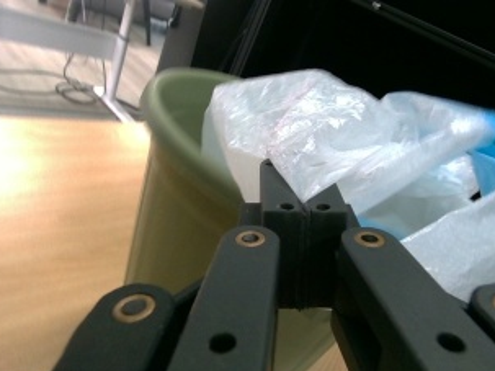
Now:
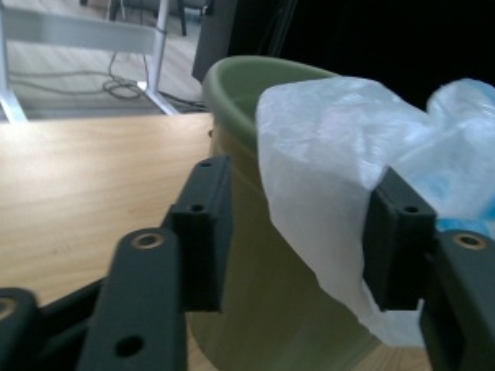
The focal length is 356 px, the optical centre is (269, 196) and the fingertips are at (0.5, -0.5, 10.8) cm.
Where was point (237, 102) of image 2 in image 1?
[176, 116]
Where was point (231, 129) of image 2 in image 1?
[167, 144]
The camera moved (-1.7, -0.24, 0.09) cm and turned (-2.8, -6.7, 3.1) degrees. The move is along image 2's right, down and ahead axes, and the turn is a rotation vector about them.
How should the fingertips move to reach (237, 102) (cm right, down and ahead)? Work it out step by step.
Match in image 1: (176, 116)
Lens distortion: small
Without the rotation = (176, 116) rotated by (2.8, 6.7, -3.1) degrees = (214, 104)
Disparity in x = 214 - 237 = -23 px
Pixels from centre = 214 - 269 = -55 px
Depth = (focal length * move right - pixels from centre * move ahead) / disparity = (356 * (-1.7) - (-55) * 0.09) / (-23) = (-605.2 - (-4.95)) / (-23) = -600.25 / (-23) = 26.1 cm
Right of the camera = (x - centre x) * depth / focal length = (237 - 269) * 26.1 / 356 = -2.3 cm
Down from the camera = (y - centre y) * depth / focal length = (102 - 196) * 26.1 / 356 = -6.9 cm
From the fingertips = (right, down, depth) - fingertips = (-2.3, -6.9, 26.1) - (0.5, -0.5, 10.8) = (-2.8, -6.4, 15.3) cm
Would the fingertips close on that exact spot? no
